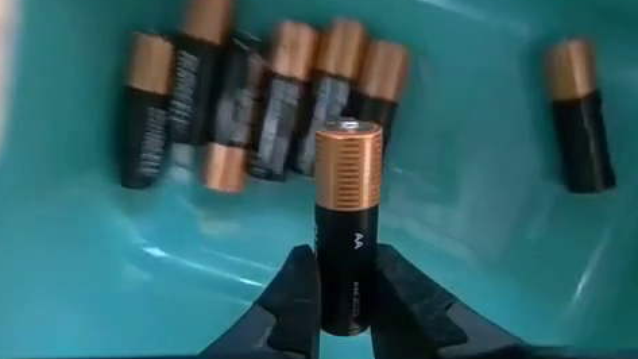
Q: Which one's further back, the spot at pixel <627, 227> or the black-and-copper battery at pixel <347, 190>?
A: The spot at pixel <627, 227>
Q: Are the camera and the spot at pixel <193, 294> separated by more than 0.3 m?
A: No
